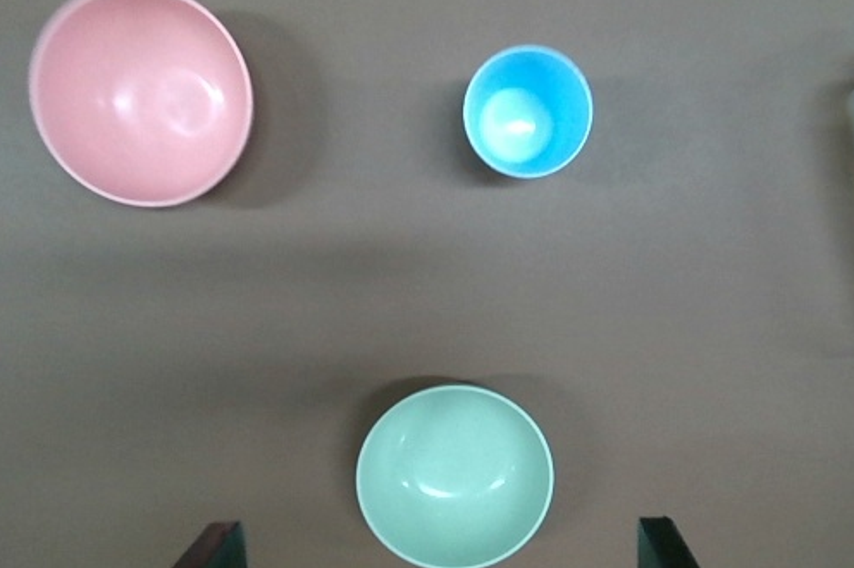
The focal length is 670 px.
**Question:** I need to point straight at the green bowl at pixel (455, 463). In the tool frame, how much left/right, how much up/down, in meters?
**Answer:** left: 0.011 meters, then down: 0.113 meters

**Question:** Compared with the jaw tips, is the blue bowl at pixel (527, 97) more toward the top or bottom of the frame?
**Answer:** top

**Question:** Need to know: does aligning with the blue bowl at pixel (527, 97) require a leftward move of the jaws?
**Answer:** no

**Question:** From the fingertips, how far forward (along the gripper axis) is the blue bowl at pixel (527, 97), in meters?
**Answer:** 0.314 meters

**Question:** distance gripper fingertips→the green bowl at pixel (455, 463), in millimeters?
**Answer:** 344 millimeters

